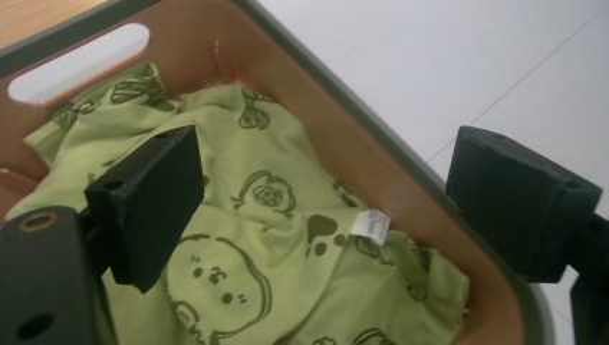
Distance of the surface at (377,283) from the lens? -> Around 0.191 meters.
In this photo, does the green cloth at (287,237) lie less than 0.3 meters from the point the shot was taken from? Write 1 for yes and 0 for no. -> 1
camera to the surface at (339,184) longer than camera to the surface at (385,20)? Write 1 for yes and 0 for no. -> 0
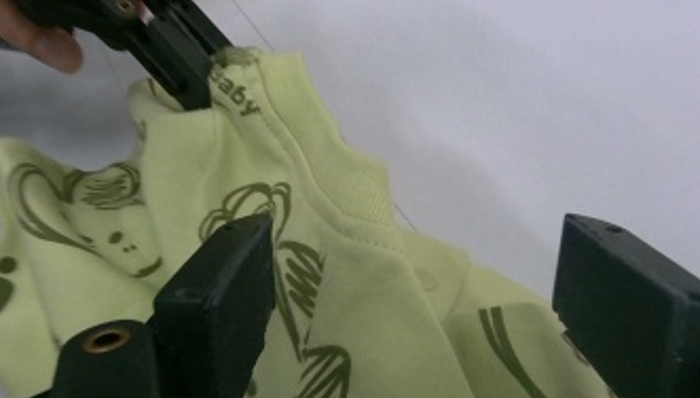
Distance of the surface at (275,62) from the lens? -> Around 0.156 meters.
In this photo, does the surface at (377,79) lie less than 0.6 meters from the point the shot was taken from? Write 1 for yes and 0 for no. -> 1
camera to the surface at (240,257) longer than camera to the surface at (85,15)? Write 1 for yes and 0 for no. -> 0
